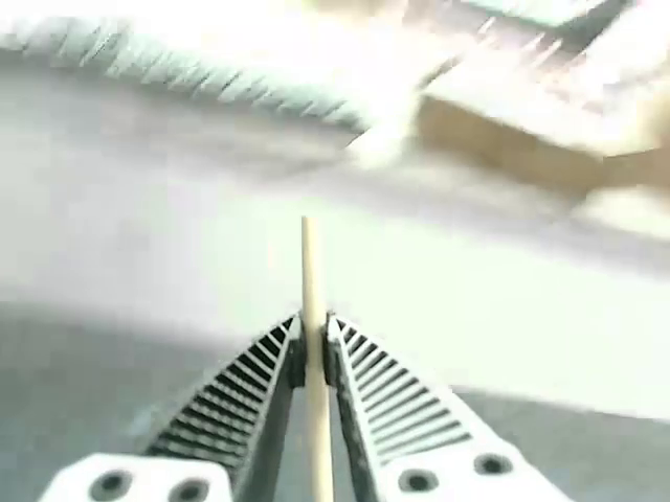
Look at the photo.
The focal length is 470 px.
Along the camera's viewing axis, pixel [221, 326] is 53.9 centimetres out.
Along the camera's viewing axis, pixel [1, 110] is 41.3 centimetres out.
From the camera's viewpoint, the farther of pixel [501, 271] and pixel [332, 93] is pixel [501, 271].
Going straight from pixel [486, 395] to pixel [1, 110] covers 58.5 centimetres.
